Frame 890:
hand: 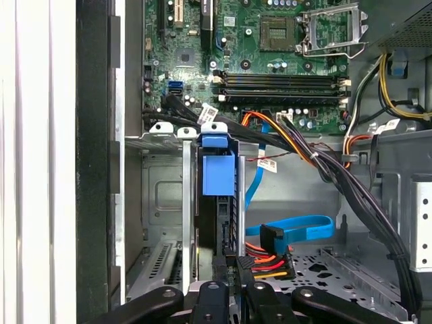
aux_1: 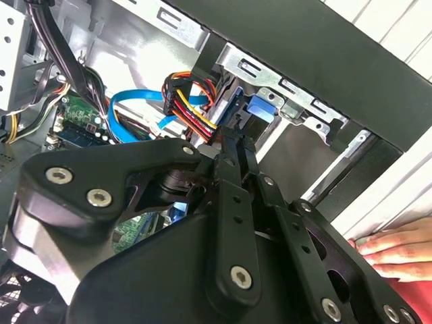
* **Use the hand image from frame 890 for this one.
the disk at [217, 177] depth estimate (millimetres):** 176
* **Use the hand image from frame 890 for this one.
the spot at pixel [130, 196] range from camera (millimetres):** 263
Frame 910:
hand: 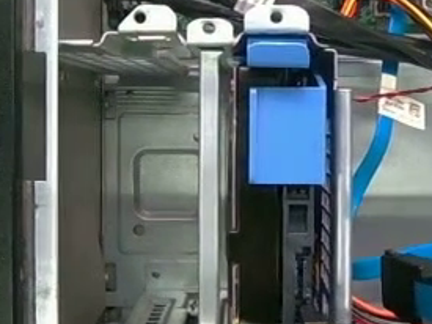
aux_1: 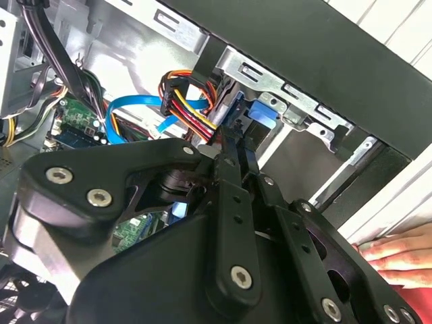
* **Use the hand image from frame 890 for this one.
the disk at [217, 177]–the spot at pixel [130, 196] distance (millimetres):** 124
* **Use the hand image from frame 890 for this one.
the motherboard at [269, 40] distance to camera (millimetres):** 318
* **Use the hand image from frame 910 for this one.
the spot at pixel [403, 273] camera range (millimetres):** 192
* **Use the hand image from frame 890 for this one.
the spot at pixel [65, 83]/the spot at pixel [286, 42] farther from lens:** spot at pixel [286, 42]
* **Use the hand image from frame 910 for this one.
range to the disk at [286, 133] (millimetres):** 167
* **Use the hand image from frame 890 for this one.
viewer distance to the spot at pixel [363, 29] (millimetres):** 296
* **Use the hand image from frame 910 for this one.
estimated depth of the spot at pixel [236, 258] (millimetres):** 176
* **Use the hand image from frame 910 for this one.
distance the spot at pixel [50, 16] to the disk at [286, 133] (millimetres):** 67
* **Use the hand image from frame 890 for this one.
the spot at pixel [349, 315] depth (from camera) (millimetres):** 92
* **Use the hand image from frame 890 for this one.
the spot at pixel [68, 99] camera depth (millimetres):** 155
